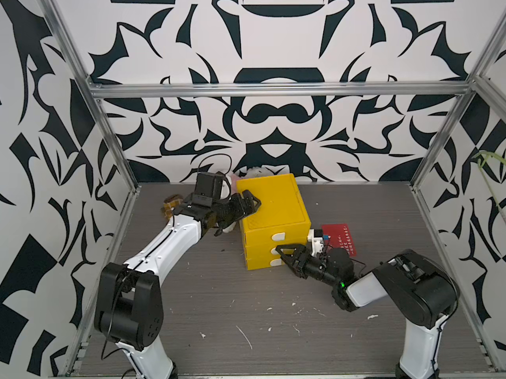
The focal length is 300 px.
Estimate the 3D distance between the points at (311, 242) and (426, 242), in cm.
47.7
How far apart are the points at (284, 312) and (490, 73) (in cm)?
94.4
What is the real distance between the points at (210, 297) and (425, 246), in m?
0.77
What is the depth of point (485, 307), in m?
0.91
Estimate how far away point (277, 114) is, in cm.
105.2
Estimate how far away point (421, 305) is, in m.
0.51
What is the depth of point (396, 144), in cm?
113.7
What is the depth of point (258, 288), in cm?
94.5
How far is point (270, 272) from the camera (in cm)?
96.8
